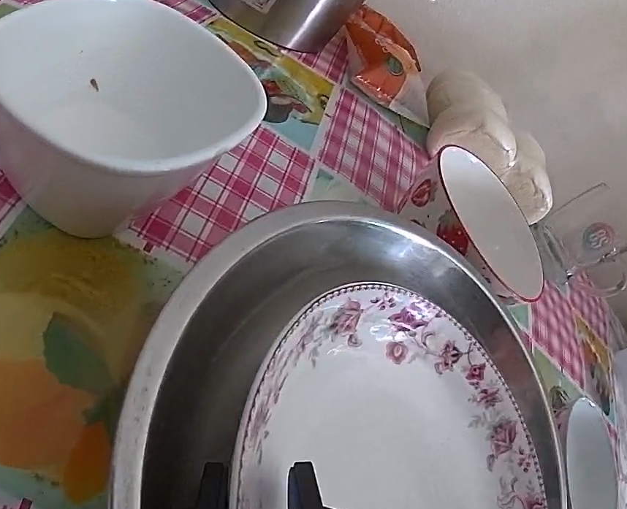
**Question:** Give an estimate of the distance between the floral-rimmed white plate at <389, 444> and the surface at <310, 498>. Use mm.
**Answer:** 81

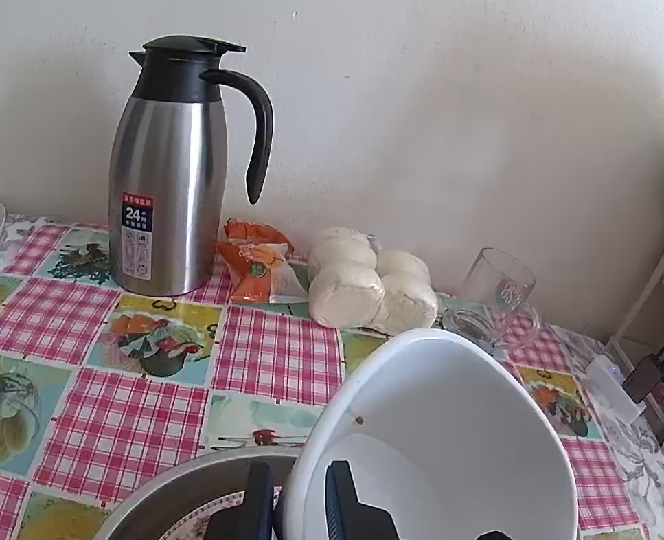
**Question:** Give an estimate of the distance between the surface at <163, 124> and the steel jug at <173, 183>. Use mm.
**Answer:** 59

